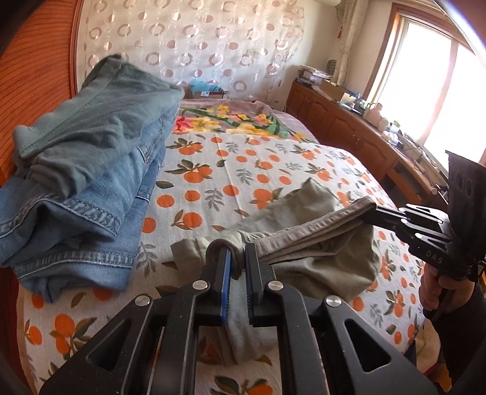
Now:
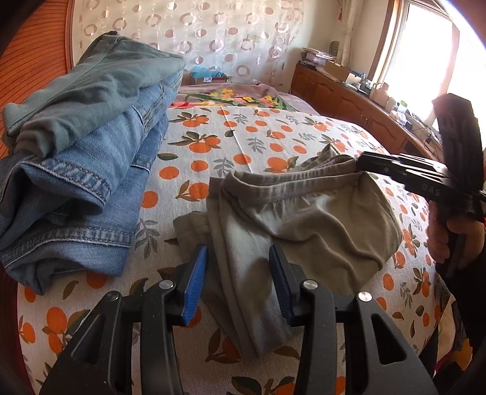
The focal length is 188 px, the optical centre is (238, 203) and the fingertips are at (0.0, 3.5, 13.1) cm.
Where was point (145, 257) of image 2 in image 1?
[145, 276]
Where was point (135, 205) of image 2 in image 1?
[137, 231]
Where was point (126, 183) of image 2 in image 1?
[129, 213]
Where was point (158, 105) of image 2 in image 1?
[157, 141]
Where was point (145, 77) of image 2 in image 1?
[147, 117]
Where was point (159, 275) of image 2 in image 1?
[157, 291]
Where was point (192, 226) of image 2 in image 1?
[185, 251]
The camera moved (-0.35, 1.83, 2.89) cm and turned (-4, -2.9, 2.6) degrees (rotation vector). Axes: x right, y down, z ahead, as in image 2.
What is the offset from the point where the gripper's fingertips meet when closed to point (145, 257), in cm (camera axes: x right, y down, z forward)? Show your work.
Match in image 1: (145, 276)
Lens distortion: too large to triangulate
Depth ≈ 12.7 cm
Right of the camera ≈ -7.1 cm
Down from the camera ≈ 4.1 cm
Offset = (right, down, depth) - fingertips = (-7.1, 4.1, 12.7) - (0.0, 3.5, 13.1) = (-7.1, 0.6, -0.4) cm
Between the fingers? no
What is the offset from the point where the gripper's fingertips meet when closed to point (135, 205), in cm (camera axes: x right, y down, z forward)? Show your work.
Match in image 1: (137, 231)
Lens distortion: too large to triangulate
Depth ≈ 13.4 cm
Right of the camera ≈ -8.2 cm
Down from the camera ≈ 0.1 cm
Offset = (right, down, depth) - fingertips = (-8.2, 0.1, 13.4) - (0.0, 3.5, 13.1) = (-8.2, -3.4, 0.3) cm
Between the fingers? no
